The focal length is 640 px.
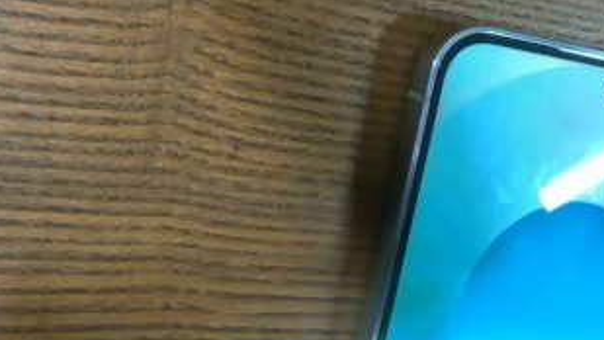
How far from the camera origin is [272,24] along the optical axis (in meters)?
0.097

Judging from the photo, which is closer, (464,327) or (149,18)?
(149,18)

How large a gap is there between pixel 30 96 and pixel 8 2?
1.3cm

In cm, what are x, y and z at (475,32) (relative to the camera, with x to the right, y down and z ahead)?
(2.8, -2.2, 10.1)

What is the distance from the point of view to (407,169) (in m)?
0.106

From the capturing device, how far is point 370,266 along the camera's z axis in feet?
0.367

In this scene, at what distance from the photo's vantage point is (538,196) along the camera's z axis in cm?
10.9

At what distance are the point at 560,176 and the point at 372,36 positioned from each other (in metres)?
0.041

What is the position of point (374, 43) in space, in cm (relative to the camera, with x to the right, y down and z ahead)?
(1.2, -2.0, 10.3)

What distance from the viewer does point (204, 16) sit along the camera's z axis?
0.094 meters

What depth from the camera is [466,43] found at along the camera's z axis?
0.326 feet

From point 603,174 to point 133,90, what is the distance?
0.082m

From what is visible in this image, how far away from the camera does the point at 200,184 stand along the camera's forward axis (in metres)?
0.100

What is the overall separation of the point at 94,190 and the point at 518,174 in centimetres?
6.9

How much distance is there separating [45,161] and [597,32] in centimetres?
9.8

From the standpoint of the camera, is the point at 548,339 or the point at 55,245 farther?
the point at 548,339

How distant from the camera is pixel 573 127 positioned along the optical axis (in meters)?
0.107

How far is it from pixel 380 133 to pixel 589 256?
47 millimetres

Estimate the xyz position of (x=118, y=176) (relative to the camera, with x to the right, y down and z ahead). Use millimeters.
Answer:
(-27, 1, 96)

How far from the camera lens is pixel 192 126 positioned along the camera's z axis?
0.098 meters
